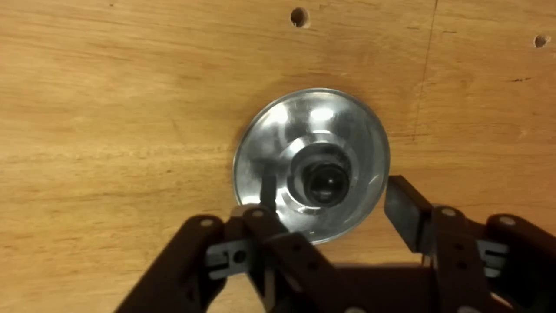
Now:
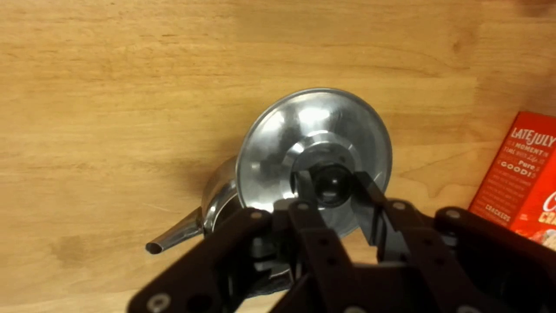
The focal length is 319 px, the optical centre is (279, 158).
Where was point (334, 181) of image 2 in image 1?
moved
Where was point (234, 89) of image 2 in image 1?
hidden
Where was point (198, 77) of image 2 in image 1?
hidden
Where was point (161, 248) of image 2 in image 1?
out of view
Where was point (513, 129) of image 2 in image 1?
out of view
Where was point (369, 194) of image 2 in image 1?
on the gripper
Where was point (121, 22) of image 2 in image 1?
[177, 195]
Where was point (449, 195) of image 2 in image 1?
out of view
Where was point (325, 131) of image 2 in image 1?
moved
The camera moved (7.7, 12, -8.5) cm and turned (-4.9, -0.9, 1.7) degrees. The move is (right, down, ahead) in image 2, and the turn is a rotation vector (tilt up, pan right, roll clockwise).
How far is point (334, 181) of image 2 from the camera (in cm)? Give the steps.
Same point in image 1: it moved, so can't triangulate
Depth by eye ~ 16.4 cm
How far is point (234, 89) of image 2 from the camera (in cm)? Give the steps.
Same point in image 1: hidden, so can't triangulate
Depth by eye ~ 30.3 cm
